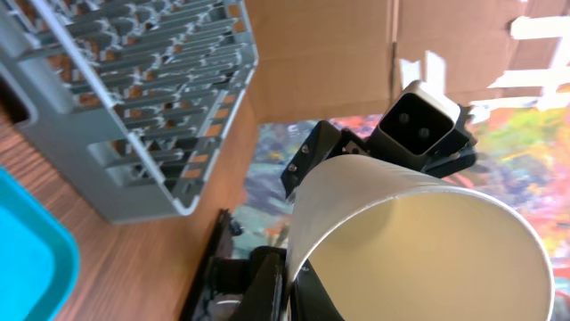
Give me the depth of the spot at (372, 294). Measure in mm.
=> The depth is 122 mm.
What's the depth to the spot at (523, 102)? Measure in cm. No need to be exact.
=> Roughly 84 cm from the viewpoint.
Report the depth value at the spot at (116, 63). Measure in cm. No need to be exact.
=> Roughly 34 cm.
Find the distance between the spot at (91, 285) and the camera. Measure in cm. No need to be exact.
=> Approximately 33 cm.
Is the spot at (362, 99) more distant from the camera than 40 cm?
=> yep
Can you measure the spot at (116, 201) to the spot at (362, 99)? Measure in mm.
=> Close to 753 mm.
